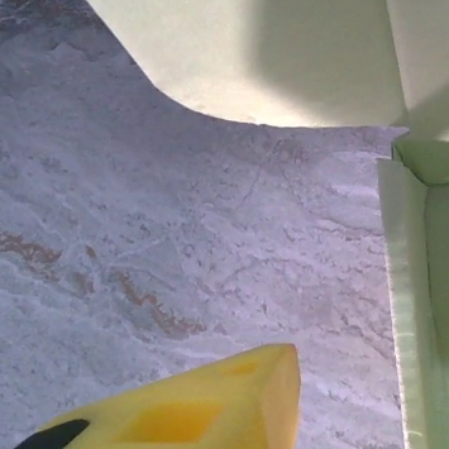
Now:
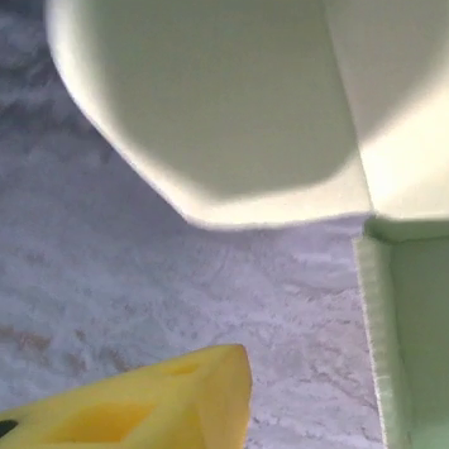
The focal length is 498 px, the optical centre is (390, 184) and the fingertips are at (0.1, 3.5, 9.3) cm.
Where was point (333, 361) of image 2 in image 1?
[367, 313]
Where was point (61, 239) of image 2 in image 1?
[80, 145]
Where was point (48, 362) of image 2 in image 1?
[55, 277]
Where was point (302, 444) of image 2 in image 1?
[323, 405]
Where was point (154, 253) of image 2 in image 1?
[178, 169]
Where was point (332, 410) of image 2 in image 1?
[361, 370]
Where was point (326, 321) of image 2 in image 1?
[364, 266]
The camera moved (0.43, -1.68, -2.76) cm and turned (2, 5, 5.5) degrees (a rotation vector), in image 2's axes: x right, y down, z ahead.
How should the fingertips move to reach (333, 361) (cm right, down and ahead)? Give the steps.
Same point in image 1: (367, 313)
Lens distortion: small
Without the rotation = (367, 313) rotated by (-2, -5, -5.5) degrees = (336, 336)
Shift in y = 336 - 361 = -25 px
Pixels from centre = 336 - 184 = 152 px
Depth = (focal length * move down - pixels from centre * move ahead) / shift = (498 * (-1.68) - 152 * (-2.76)) / (-25) = (-836.64 - (-419.52)) / (-25) = -417.12 / (-25) = 16.7 cm
Right of the camera = (x - centre x) * depth / focal length = (333 - 390) * 16.7 / 498 = -1.9 cm
Down from the camera = (y - centre y) * depth / focal length = (361 - 184) * 16.7 / 498 = 5.9 cm
Offset = (right, down, depth) - fingertips = (-1.9, 5.9, 16.7) - (0.1, 3.5, 9.3) = (-2.0, 2.4, 7.4) cm
Between the fingers? no
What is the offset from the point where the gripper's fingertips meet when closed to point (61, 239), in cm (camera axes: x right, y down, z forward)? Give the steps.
Same point in image 1: (80, 145)
Lens distortion: small
Without the rotation = (80, 145) rotated by (-2, -5, -5.5) degrees = (15, 194)
Shift in x = 15 - 61 = -46 px
Pixels from centre = 15 - 390 = -375 px
Depth = (focal length * move right - pixels from centre * move ahead) / shift = (498 * 0.43 - (-375) * (-2.76)) / (-46) = (214.14 - 1035) / (-46) = -820.86 / (-46) = 17.8 cm
Right of the camera: about -12.0 cm
Down from the camera: about 2.0 cm
Offset = (right, down, depth) - fingertips = (-12.0, 2.0, 17.8) - (0.1, 3.5, 9.3) = (-12.1, -1.5, 8.5) cm
Between the fingers? no
